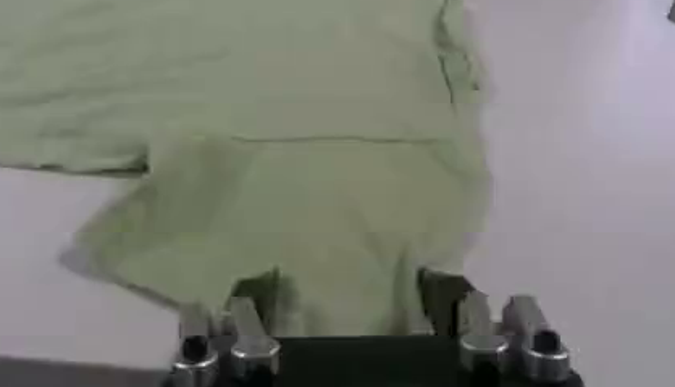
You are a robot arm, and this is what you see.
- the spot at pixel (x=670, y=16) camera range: 1268 mm
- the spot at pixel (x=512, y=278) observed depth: 228 mm
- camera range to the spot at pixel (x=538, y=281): 228 mm
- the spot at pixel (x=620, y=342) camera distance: 206 mm
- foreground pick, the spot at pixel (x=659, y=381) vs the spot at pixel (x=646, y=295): the spot at pixel (x=659, y=381)
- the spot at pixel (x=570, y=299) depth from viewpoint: 221 mm
